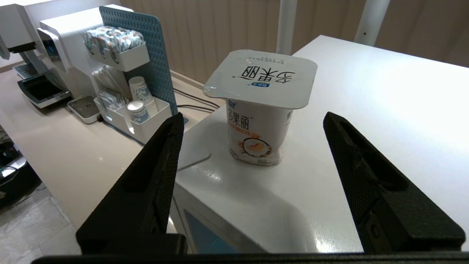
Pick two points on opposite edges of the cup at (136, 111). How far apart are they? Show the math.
Actual size: about 8.3 cm
Endpoints: (132, 101), (142, 122)
Size in the image = sqrt((142 - 132)^2 + (122 - 101)^2) = 23 px
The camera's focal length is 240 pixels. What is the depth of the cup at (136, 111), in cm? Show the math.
Depth = focal length * actual size / size in the image = 240 * 8.3 / 23 = 86.6 cm
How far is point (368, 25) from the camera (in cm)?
38.8
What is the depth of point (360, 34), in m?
0.393
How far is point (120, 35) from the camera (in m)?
0.748
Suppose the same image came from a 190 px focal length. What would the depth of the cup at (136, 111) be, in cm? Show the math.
Depth = focal length * actual size / size in the image = 190 * 8.3 / 23 = 68.6 cm
